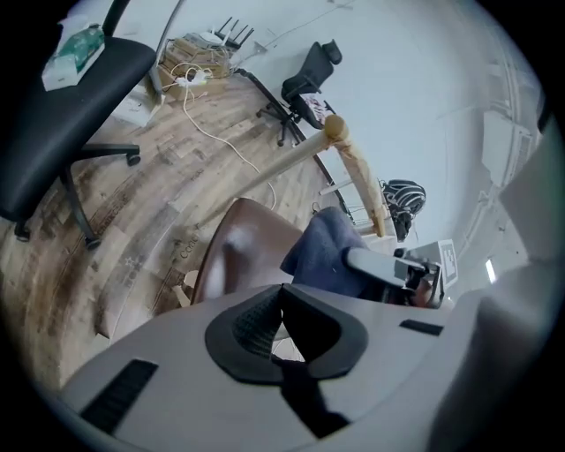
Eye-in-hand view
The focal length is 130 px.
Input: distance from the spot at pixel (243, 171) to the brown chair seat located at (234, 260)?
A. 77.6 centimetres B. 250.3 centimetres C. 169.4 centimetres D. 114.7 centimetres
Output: A. 77.6 centimetres
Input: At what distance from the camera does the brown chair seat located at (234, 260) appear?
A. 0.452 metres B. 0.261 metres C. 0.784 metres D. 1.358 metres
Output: B. 0.261 metres
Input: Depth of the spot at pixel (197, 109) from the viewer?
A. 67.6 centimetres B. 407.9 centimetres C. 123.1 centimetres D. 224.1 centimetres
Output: A. 67.6 centimetres
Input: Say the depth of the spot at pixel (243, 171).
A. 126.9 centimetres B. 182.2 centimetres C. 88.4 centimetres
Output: C. 88.4 centimetres
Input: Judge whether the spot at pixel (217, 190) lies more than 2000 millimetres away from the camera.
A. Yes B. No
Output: B. No
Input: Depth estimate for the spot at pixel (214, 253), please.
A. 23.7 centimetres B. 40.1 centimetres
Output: A. 23.7 centimetres
